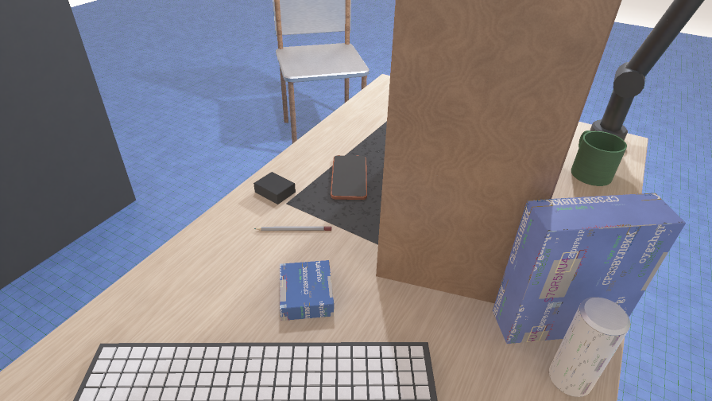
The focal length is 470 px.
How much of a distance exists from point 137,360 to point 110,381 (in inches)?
1.45

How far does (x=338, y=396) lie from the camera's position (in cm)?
56.3

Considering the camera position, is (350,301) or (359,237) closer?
(350,301)

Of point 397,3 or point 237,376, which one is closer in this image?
point 397,3

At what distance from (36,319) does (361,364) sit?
1625 mm

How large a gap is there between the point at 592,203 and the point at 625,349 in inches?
54.95

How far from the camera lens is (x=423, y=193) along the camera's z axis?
24.35 inches

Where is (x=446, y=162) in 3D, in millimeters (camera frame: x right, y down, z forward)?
(111, -47, 581)

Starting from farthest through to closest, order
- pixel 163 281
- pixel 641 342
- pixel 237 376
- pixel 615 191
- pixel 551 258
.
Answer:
pixel 641 342
pixel 615 191
pixel 163 281
pixel 237 376
pixel 551 258

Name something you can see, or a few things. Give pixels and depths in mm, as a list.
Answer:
- pencil [296,228]: 814 mm
- can [588,345]: 527 mm
- mug [597,161]: 913 mm
- box [306,290]: 677 mm

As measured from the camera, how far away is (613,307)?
53.0 cm

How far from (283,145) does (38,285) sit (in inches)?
53.02

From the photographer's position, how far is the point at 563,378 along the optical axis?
57.7 centimetres

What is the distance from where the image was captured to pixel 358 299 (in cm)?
70.2

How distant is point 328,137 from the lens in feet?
3.508

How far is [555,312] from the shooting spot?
2.013ft

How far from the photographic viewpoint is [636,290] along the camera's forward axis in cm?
60.5

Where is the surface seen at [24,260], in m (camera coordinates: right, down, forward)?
(-1.309, 0.237, 1.856)
